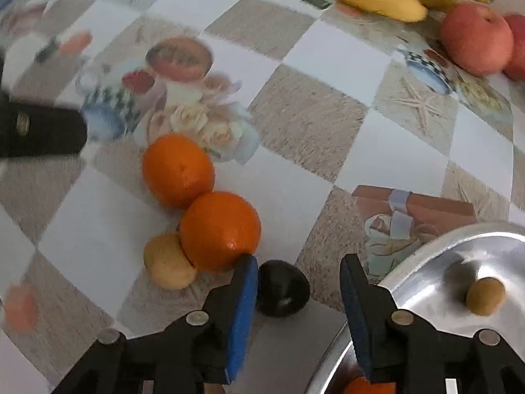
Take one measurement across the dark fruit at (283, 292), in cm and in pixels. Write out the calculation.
True size ≈ 2.5 cm
Endpoints: (281, 317), (286, 261)
Size in the image = √((286 − 281)² + (317 − 261)²) = 56 px
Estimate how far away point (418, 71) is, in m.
0.21
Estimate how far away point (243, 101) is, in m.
0.17
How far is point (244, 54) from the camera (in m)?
0.18
